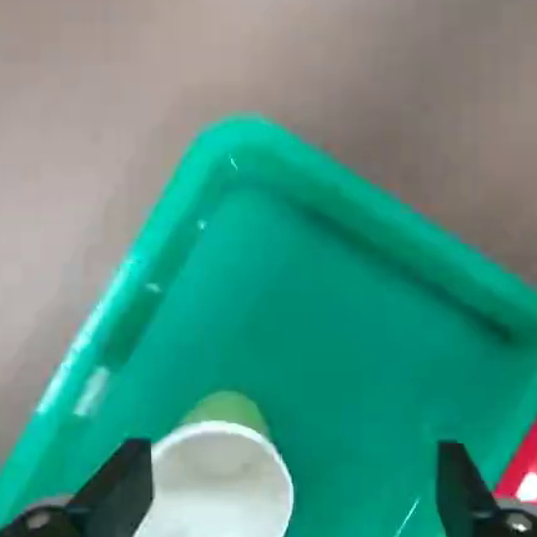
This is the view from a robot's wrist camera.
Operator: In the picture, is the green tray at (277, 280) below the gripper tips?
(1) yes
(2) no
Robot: 2
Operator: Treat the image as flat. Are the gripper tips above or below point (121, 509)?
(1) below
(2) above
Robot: 2
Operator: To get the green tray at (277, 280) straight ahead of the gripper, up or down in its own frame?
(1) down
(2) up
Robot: 2
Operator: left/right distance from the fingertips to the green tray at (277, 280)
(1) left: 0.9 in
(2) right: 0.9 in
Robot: 1
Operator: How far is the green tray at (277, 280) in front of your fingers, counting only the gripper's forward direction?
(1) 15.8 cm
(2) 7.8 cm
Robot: 1
